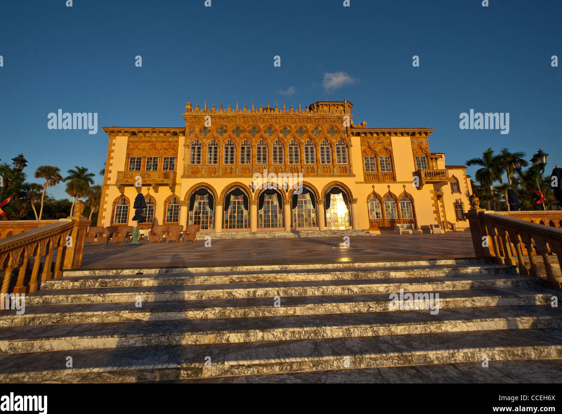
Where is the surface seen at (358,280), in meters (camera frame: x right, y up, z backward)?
(1.43, -1.34, -4.32)

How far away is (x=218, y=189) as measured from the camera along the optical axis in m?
21.0

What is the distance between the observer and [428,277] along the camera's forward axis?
443 centimetres

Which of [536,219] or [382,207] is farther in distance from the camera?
[382,207]

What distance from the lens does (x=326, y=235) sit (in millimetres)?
18880

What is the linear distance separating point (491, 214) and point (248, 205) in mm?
17790

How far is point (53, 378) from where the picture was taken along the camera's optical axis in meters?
2.12

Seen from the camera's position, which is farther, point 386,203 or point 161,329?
point 386,203

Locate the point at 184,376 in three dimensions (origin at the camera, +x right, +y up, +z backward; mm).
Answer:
(-906, -1578, -2178)

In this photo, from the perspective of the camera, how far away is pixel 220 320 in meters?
3.09

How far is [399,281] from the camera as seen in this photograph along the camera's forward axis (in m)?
4.10

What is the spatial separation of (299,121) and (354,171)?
7.47 metres

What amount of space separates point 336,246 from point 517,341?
6.78 meters

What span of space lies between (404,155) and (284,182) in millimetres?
13222

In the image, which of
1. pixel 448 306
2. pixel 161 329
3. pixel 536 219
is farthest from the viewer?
pixel 536 219

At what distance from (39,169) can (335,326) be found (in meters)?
43.9

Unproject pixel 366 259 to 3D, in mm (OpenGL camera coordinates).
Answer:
(1950, -1179, -5335)

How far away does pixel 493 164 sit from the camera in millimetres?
29085

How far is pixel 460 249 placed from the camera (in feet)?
24.9

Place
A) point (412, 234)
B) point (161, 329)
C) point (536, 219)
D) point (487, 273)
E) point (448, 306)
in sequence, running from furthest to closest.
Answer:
1. point (412, 234)
2. point (536, 219)
3. point (487, 273)
4. point (448, 306)
5. point (161, 329)

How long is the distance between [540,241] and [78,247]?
369 inches

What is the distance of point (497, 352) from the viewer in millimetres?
2433
